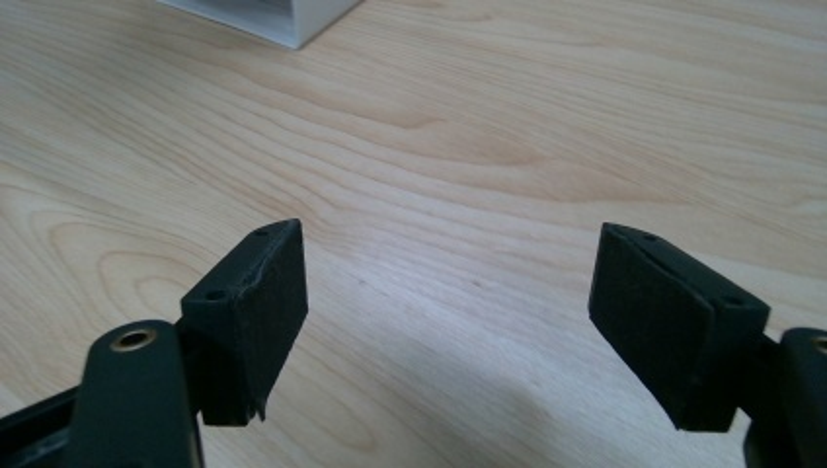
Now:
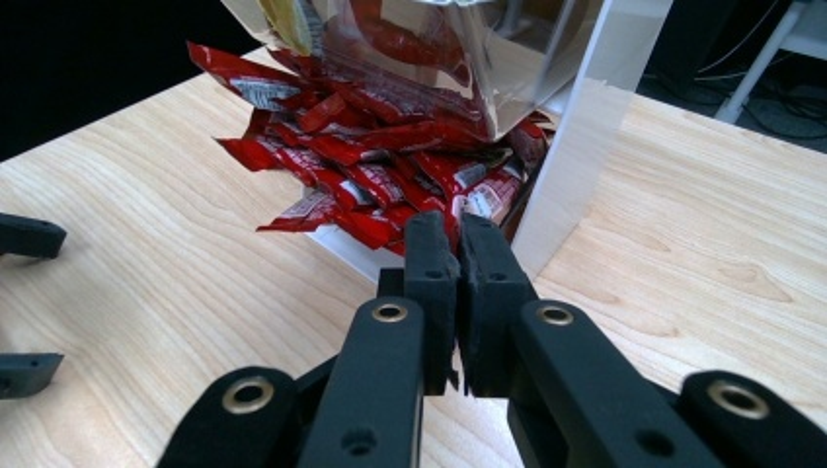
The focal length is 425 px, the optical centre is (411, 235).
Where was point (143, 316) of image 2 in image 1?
out of view
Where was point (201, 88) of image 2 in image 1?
out of view
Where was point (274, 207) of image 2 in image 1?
out of view
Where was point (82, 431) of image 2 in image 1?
out of view
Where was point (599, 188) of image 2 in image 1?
out of view
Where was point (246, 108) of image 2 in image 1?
out of view
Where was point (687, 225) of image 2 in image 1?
out of view
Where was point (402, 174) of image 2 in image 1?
out of view
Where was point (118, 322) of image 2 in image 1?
out of view
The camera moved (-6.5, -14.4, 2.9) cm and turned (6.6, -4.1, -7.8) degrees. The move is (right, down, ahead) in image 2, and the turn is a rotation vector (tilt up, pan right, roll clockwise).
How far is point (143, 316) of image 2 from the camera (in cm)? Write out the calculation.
In image 1: out of view, so can't triangulate
Estimated depth ≈ 23.8 cm
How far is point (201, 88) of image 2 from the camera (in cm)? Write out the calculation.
In image 1: out of view, so can't triangulate
Estimated depth ≈ 40.5 cm
